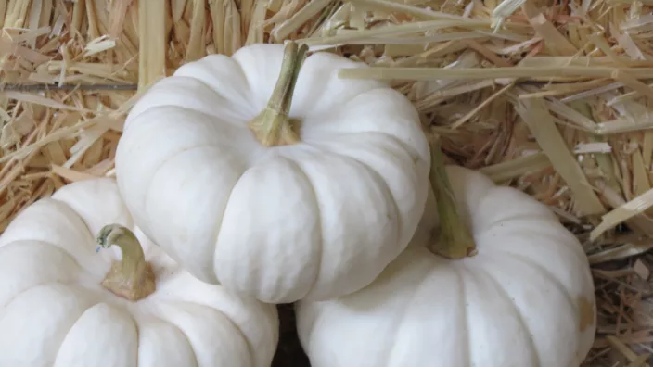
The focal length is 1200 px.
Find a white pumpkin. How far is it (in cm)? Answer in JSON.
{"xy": [276, 173], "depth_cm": 33.9}
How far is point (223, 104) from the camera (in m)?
0.37
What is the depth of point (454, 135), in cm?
42.3
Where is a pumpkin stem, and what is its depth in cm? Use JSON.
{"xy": [448, 214], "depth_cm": 37.5}
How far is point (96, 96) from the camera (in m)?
0.42
